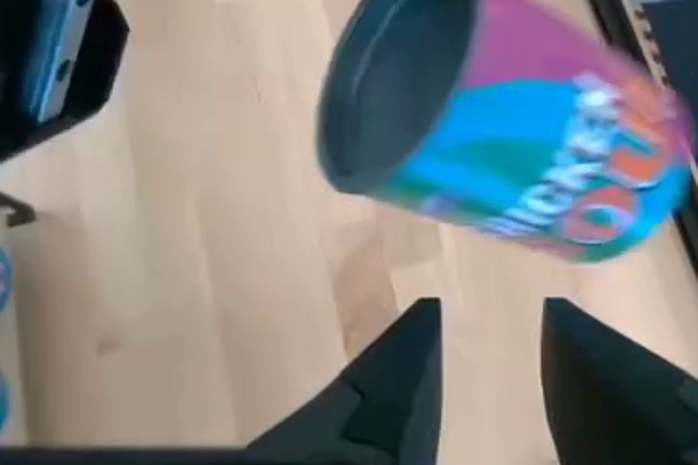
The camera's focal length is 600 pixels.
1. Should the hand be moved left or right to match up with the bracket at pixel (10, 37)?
That's left.
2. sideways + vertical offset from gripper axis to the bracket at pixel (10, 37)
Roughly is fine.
You'd move 11cm left and 5cm up.
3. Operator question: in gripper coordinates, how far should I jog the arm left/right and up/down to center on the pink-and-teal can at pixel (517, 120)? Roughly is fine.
Go 1cm right and 3cm up.
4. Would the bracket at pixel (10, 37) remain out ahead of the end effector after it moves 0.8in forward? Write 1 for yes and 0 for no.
1
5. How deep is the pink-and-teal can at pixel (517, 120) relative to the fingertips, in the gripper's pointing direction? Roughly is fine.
4cm.
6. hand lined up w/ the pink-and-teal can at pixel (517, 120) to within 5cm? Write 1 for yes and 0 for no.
1
